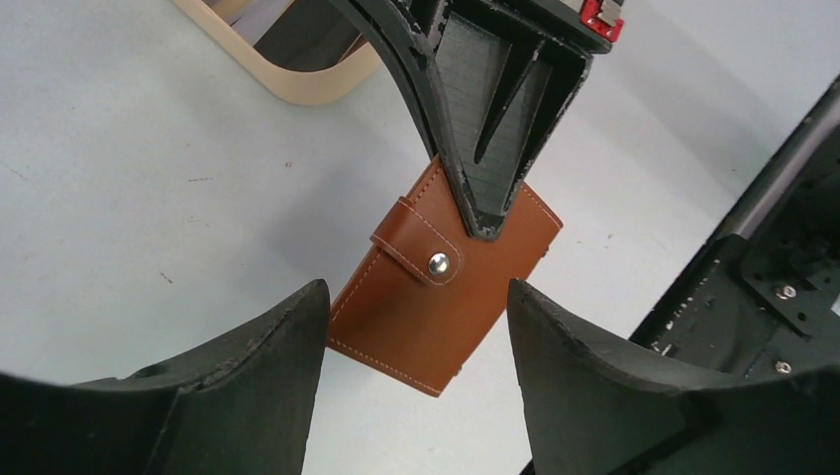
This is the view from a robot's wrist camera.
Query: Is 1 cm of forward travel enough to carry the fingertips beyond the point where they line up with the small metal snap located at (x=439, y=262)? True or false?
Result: False.
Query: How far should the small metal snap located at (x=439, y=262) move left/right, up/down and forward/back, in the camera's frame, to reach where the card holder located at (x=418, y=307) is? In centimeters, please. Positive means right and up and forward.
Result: -0.9, -1.9, 0.5
